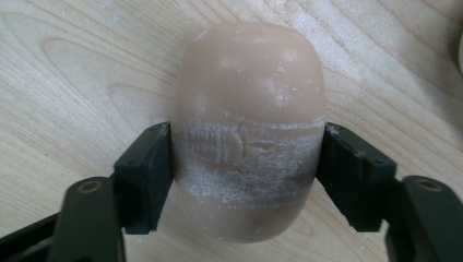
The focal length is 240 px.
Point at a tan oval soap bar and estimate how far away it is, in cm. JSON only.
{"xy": [248, 122], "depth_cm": 7.0}
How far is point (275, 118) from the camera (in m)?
0.070
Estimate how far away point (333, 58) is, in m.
0.097
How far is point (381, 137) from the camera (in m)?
0.110
